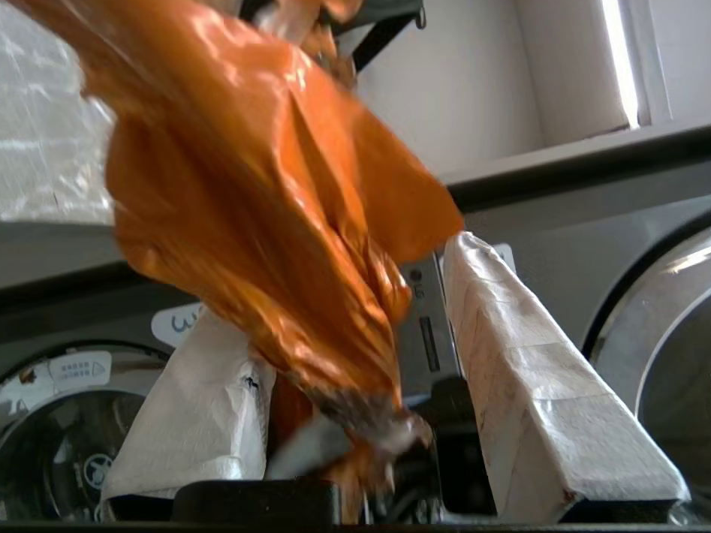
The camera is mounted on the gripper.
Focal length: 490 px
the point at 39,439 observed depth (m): 0.717
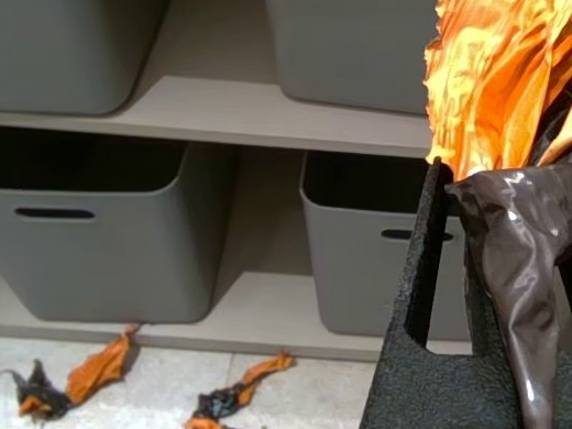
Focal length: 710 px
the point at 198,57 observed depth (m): 0.739
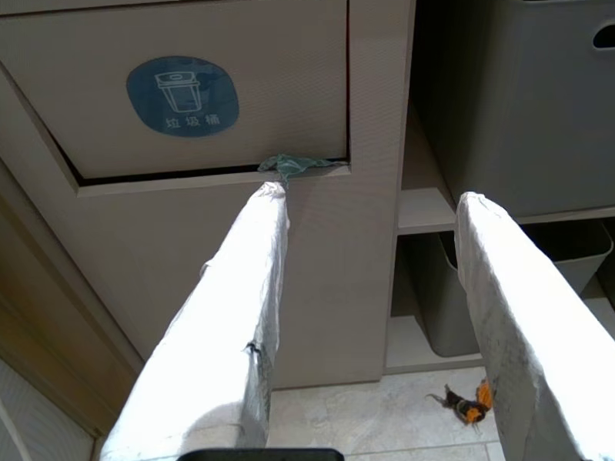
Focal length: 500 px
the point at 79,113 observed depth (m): 0.489
